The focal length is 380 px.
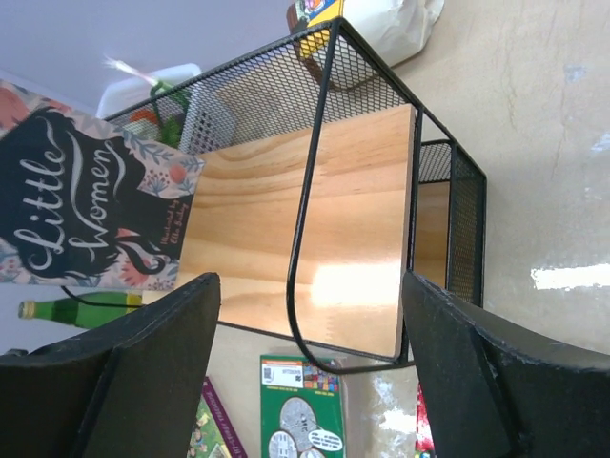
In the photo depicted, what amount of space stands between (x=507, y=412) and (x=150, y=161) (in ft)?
1.04

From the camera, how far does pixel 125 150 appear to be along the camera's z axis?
0.30 m

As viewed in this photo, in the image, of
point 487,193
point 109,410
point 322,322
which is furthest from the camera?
point 487,193

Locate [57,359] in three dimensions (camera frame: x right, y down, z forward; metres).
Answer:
(-0.043, 0.021, 0.062)

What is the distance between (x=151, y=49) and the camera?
58.3 cm

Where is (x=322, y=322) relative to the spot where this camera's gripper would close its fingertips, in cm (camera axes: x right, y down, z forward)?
(0.8, 3.8, 9.0)

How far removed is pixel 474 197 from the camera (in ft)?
1.07

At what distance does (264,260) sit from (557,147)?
0.27 meters

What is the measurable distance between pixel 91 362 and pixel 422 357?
0.10 metres

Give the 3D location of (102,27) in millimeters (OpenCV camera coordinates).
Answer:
(-305, -301, 537)

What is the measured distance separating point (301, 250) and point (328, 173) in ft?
0.18

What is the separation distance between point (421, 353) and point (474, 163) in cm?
24.3

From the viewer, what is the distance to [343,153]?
0.827 feet

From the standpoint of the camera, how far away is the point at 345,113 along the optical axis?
0.25 meters

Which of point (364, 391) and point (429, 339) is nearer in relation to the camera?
point (429, 339)

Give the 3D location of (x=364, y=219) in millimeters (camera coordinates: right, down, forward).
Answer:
(32, -9, 233)

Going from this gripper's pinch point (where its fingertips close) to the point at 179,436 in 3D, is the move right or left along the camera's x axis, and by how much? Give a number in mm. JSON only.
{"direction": "left", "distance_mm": 36}

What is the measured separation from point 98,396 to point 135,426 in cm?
1.8

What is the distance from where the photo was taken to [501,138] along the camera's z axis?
0.35 metres

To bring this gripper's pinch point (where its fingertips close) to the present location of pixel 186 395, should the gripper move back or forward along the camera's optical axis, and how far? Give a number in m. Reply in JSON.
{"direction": "back", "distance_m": 0.039}

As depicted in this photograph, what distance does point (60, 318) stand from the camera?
595 millimetres

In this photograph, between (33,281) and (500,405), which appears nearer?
(500,405)

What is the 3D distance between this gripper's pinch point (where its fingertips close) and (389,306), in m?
0.08

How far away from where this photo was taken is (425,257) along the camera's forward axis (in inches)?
14.28

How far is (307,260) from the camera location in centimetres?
25.6

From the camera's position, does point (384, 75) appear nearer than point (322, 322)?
Yes

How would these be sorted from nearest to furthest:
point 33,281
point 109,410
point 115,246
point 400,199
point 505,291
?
point 109,410 < point 400,199 < point 33,281 < point 115,246 < point 505,291
